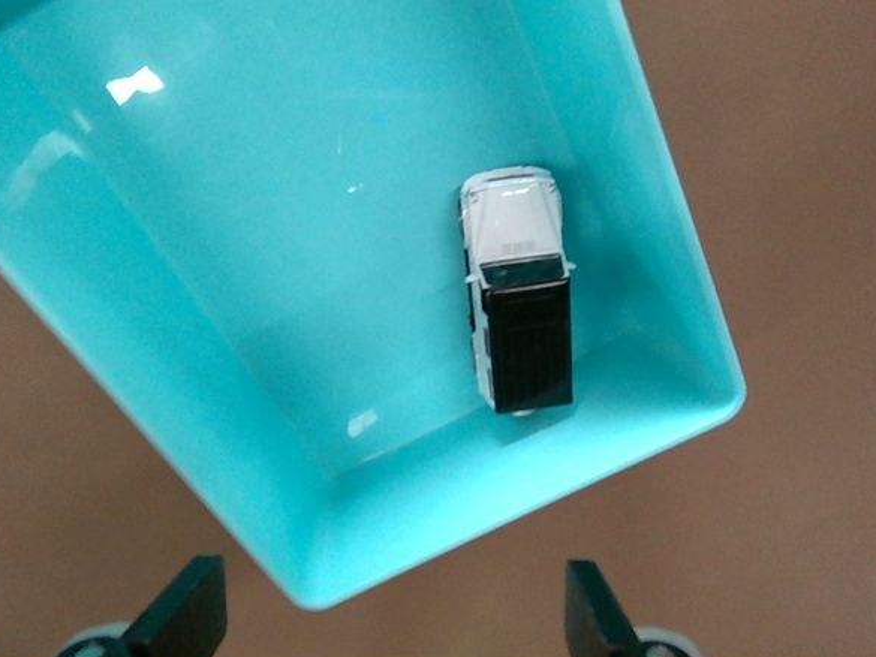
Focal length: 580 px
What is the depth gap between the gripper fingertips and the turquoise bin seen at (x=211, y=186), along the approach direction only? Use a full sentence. Along the tool axis, the turquoise bin seen at (x=211, y=186) sits beyond the tool tip by 15.7 centimetres.
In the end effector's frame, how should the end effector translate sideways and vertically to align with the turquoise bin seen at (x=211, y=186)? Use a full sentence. In the end effector's frame, pointing the fingers straight at the turquoise bin seen at (x=211, y=186) calls for a shift of 10.7 centimetres left and 13.5 centimetres up.
